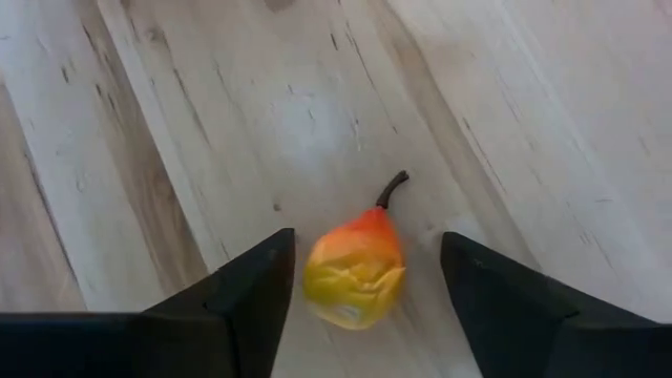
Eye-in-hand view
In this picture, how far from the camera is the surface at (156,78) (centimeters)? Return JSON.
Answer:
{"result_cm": 12.5}
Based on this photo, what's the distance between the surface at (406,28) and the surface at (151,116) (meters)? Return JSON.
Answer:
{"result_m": 0.097}
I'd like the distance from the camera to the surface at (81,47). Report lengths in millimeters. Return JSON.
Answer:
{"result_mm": 129}
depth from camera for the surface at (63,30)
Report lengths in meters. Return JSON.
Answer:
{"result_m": 0.130}
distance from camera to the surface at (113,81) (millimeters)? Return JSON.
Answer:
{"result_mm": 126}
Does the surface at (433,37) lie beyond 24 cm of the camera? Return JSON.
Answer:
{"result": false}
